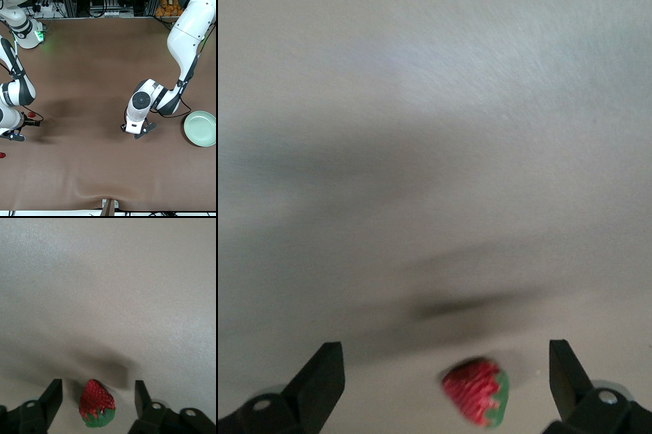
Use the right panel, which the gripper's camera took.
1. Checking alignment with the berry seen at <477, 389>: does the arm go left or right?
right
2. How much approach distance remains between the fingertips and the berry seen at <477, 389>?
roughly 14 mm
